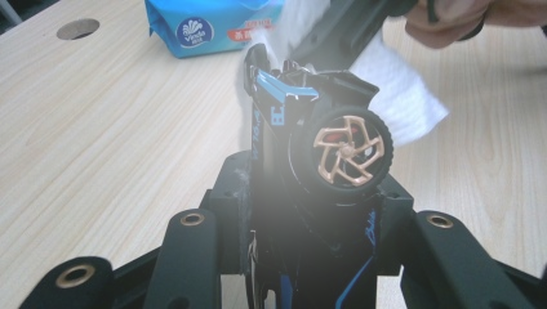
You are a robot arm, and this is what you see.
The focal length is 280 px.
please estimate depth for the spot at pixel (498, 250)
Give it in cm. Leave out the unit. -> 16.7
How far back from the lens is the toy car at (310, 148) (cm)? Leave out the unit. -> 6.8
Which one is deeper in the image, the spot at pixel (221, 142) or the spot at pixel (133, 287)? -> spot at pixel (221, 142)
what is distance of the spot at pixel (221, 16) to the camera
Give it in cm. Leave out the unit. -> 26.0
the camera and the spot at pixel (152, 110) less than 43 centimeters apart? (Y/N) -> Y
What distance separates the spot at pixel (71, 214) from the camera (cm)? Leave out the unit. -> 19.1
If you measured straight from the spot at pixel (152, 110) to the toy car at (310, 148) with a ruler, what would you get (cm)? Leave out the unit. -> 21.9
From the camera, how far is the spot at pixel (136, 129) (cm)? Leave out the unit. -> 23.6
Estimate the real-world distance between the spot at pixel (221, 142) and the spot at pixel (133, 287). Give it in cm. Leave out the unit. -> 16.7
